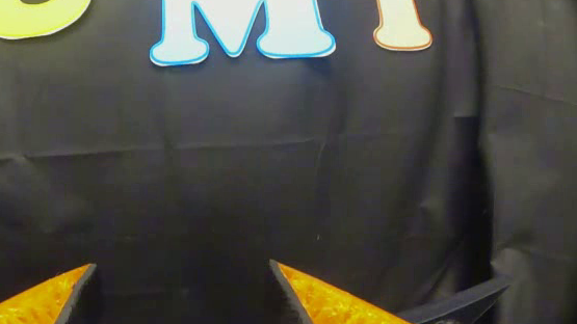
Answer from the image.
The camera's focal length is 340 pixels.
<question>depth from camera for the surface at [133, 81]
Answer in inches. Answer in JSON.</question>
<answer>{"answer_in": 22.1}</answer>
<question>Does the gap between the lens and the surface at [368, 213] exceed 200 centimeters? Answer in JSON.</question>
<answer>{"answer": false}</answer>
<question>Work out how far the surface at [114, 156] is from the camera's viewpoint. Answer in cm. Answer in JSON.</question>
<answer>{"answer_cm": 58.1}</answer>
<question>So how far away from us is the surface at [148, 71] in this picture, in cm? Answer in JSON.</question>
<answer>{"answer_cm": 56.5}</answer>
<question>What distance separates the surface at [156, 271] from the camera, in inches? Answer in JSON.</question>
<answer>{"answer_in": 26.2}</answer>
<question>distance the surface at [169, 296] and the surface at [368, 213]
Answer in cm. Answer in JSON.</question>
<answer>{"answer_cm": 50.5}</answer>
